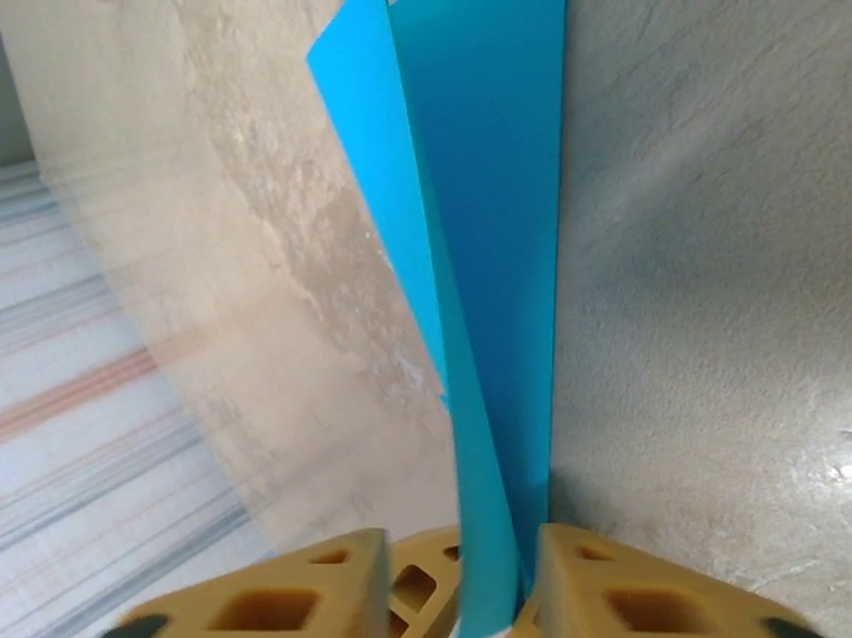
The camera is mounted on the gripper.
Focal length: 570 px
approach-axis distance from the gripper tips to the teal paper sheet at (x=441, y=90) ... 51 mm
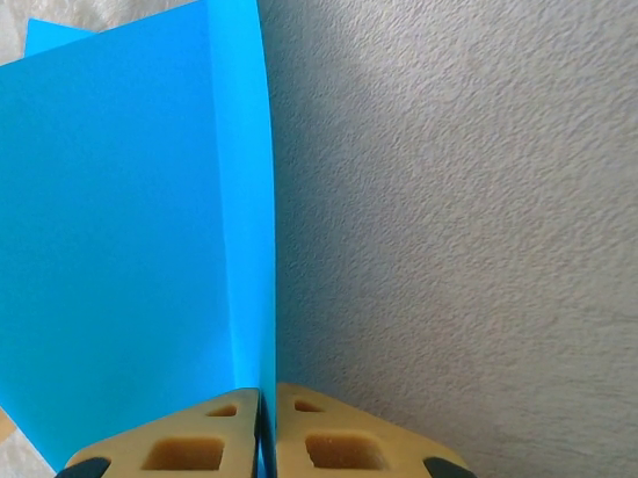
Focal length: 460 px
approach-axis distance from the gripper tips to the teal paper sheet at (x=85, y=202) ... 24 mm
